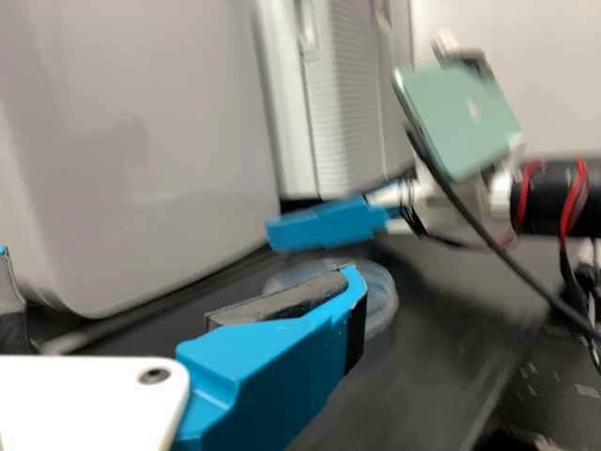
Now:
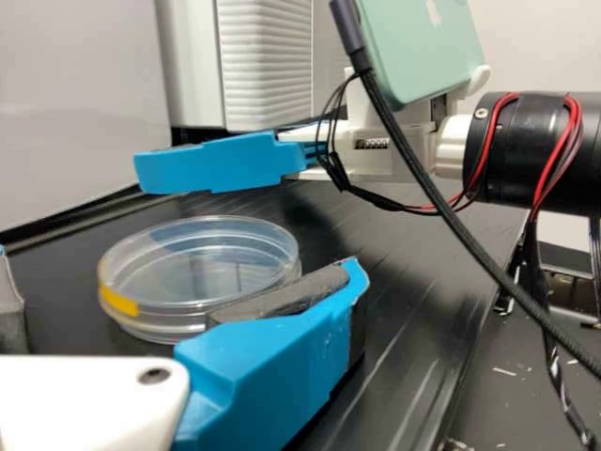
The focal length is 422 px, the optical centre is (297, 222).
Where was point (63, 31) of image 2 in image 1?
[213, 144]
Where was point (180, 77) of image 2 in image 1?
[284, 163]
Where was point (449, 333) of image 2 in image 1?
[509, 330]
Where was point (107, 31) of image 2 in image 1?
[238, 139]
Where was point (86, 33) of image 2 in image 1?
[226, 143]
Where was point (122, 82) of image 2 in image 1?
[248, 173]
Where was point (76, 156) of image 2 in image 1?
[221, 228]
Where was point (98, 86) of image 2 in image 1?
[233, 178]
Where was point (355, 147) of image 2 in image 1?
[428, 204]
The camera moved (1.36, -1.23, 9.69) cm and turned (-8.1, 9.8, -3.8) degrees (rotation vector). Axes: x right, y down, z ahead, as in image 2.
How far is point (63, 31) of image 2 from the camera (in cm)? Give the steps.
Same point in image 1: (213, 144)
Lens distortion: small
Without the rotation = (213, 144) rotated by (8.1, -9.8, 3.8) degrees = (138, 66)
Shift in x = 138 - 63 = 75 px
Pixels from centre = 138 - 297 = -159 px
Depth = (focal length · move right - pixels from centre · move ahead) / shift = (422 · 1.36 - (-159) · 9.69) / 75 = (573.92 - (-1540.71)) / 75 = 2114.63 / 75 = 28.2 cm
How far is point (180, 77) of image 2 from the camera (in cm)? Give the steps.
Same point in image 1: (284, 163)
Lens distortion: small
Without the rotation = (284, 163) rotated by (8.1, -9.8, 3.8) degrees = (215, 95)
Shift in x = 215 - 180 = 35 px
Pixels from centre = 215 - 297 = -82 px
Depth = (focal length · move right - pixels from centre · move ahead) / shift = (422 · 1.36 - (-82) · 9.69) / 35 = (573.92 - (-794.58)) / 35 = 1368.5 / 35 = 39.1 cm
